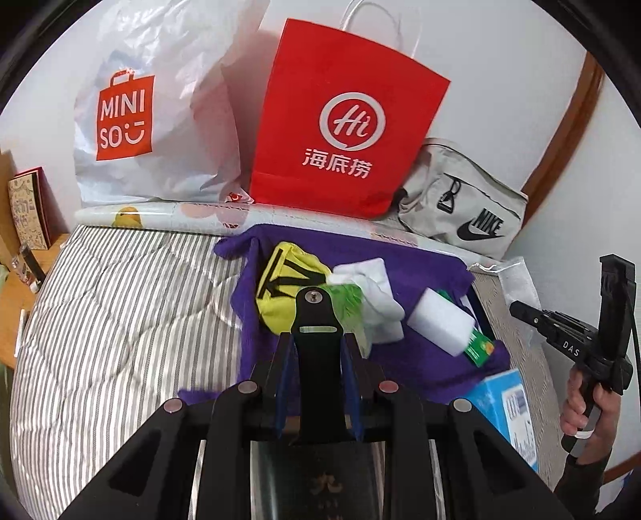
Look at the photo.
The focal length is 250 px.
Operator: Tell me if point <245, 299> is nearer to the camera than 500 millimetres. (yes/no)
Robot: yes
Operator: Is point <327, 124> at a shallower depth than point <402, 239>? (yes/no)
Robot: yes
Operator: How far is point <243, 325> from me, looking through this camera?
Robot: about 201 millimetres
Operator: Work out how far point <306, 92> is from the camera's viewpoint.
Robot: about 230 millimetres
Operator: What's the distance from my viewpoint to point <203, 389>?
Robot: about 183 millimetres
